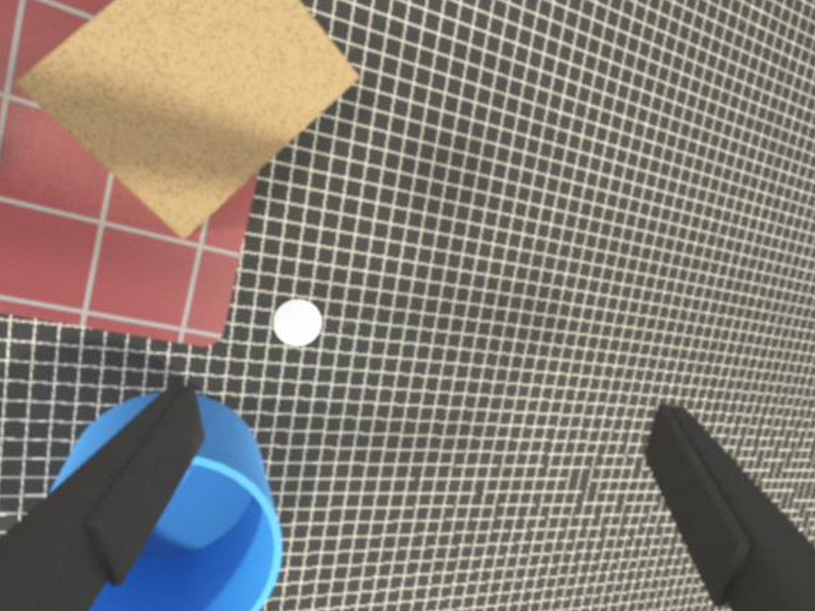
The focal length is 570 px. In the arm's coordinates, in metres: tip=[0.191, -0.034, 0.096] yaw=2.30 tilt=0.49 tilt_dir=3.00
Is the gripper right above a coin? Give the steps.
Coin: at (296, 322)
Going straight down, the gripper lands at: (295, 302)
Error right in the picture ~ 0.001 m
Error up in the picture ~ -0.010 m
Picture right, in the arm's axes = (cos(yaw), sin(yaw)) = (cos(2.30), sin(2.30)) = (-0.666, 0.746)
Picture up, in the arm's axes = (-sin(yaw), cos(yaw)) = (-0.746, -0.666)
Move = error right * picture right + error up * picture up = 0.001 * (-0.666, 0.746) + (-0.010) * (-0.746, -0.666) = (0.007, 0.007) m
Goal = tip + move = (0.191, -0.034) + (0.007, 0.007) = (0.198, -0.027) m
Distance to move = sqrt(0.007**2 + 0.007**2) = 0.010 m
Lined up (within 0.02 m)? 0.010 < 0.02, so yes
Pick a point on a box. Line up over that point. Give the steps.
Box: at (190, 90)
Going straight down, the gripper lands at: (295, 302)
Error right in the picture ~ -0.046 m
Error up in the picture ~ 0.084 m
Picture right, in the arm's axes = (cos(yaw), sin(yaw)) = (cos(2.30), sin(2.30)) = (-0.666, 0.746)
Picture up, in the arm's axes = (-sin(yaw), cos(yaw)) = (-0.746, -0.666)
Move = error right * picture right + error up * picture up = -0.046 * (-0.666, 0.746) + 0.084 * (-0.746, -0.666) = (-0.032, -0.090) m
Goal = tip + move = (0.191, -0.034) + (-0.032, -0.090) = (0.159, -0.124) m
Distance to move = sqrt((-0.032)**2 + (-0.090)**2) = 0.096 m
Lined up to begin with (within 0.02 m)? 0.096 >= 0.02, so no
